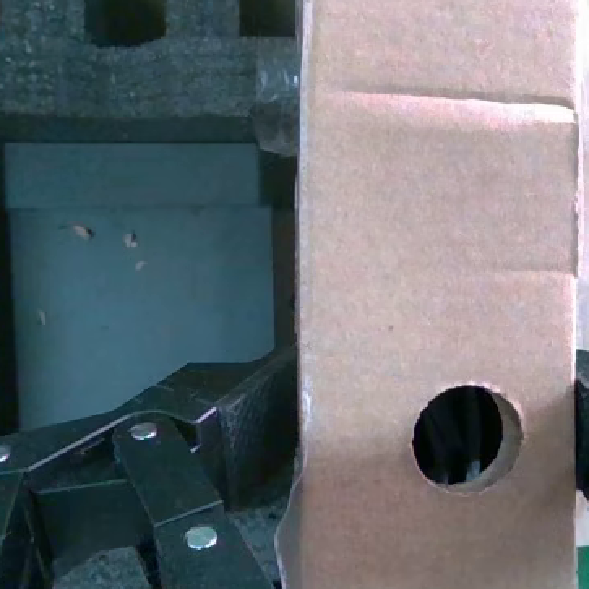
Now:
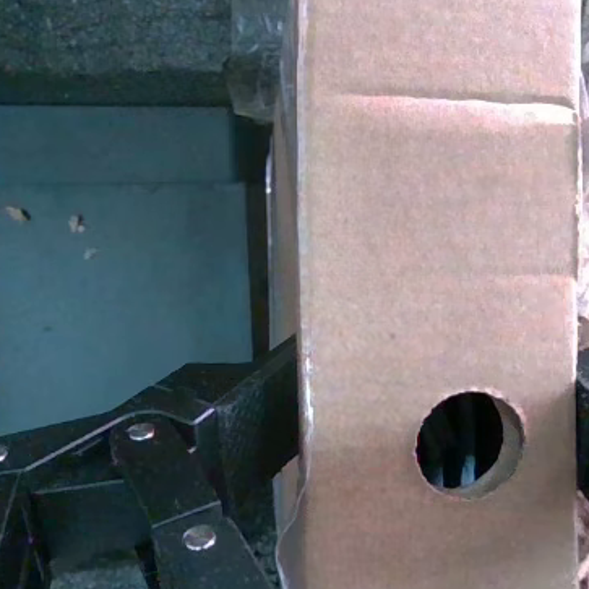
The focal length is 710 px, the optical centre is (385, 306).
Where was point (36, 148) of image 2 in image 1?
[100, 178]
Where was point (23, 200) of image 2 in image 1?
[88, 220]
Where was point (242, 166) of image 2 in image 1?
[269, 193]
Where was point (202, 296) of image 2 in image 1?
[233, 302]
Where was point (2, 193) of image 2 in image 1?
[72, 215]
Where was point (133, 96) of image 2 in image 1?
[179, 135]
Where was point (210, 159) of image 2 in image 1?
[242, 187]
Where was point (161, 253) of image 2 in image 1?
[200, 266]
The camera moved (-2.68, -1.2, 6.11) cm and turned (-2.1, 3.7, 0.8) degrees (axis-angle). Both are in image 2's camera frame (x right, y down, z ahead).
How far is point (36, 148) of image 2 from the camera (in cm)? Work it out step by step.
Match in image 1: (100, 178)
Lens distortion: small
With the camera's turn undone = (100, 178) rotated by (2.1, -3.7, -0.8) degrees = (41, 151)
Parallax in x = 41 - 36 = 5 px, too small to triangulate
Estimated depth ≈ 35.4 cm
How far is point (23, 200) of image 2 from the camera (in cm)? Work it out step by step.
Match in image 1: (88, 220)
Lens distortion: small
With the camera's turn undone = (88, 220) rotated by (2.1, -3.7, -0.8) degrees = (29, 195)
Parallax in x = 29 - 23 = 6 px, too small to triangulate
Estimated depth ≈ 36.3 cm
